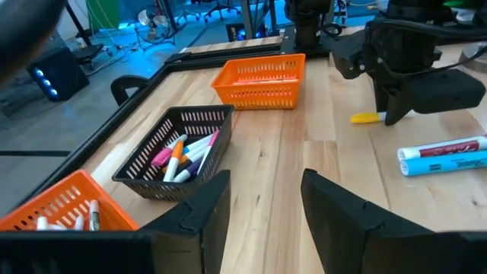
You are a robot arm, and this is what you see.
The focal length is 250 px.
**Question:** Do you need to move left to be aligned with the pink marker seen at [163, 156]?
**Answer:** Yes

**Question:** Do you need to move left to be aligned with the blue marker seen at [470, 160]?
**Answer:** No

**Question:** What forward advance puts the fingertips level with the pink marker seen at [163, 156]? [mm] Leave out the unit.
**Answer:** 218

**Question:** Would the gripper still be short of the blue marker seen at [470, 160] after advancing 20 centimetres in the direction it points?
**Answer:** No

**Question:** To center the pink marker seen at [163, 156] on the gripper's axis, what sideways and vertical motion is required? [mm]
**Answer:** 125 to the left / 84 down

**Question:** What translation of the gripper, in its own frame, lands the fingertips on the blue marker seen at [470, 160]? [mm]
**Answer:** 229 to the right / 54 down / 141 forward

